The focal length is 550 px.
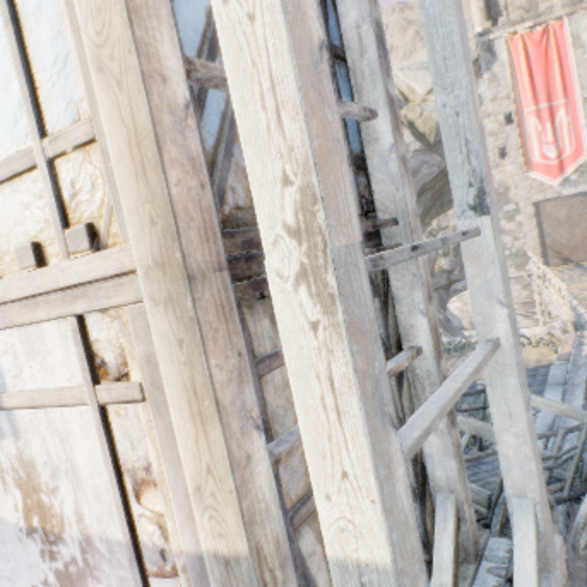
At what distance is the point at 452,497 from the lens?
4575 millimetres

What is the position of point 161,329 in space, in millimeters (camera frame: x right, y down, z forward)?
(-529, 145, 2157)

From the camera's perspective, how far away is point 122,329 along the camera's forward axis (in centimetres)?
251

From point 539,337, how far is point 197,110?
624 inches

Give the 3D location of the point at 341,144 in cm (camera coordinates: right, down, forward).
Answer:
(16, -51, 193)

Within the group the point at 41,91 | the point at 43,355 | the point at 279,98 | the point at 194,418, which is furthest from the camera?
the point at 43,355

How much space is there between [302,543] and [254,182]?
221 cm

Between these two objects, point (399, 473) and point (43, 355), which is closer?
point (399, 473)

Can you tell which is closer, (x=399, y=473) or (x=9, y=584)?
(x=399, y=473)

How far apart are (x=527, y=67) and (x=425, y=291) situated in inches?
1296

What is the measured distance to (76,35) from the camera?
234 cm

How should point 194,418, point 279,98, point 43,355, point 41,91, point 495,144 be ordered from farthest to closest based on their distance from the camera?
point 495,144
point 43,355
point 41,91
point 194,418
point 279,98

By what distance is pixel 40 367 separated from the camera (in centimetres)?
291

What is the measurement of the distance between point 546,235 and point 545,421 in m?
26.6

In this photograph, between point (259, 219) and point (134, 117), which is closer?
point (259, 219)

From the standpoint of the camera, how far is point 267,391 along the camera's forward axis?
3.04m

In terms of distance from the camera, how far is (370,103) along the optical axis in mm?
4410

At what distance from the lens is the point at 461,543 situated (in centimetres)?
462

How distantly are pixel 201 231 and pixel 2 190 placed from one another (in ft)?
4.51

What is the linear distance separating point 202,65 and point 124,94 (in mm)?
577

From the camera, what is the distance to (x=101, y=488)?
2.82m

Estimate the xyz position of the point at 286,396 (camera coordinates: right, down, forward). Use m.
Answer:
(-0.05, 0.61, 3.20)

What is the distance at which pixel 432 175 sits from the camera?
3598 cm
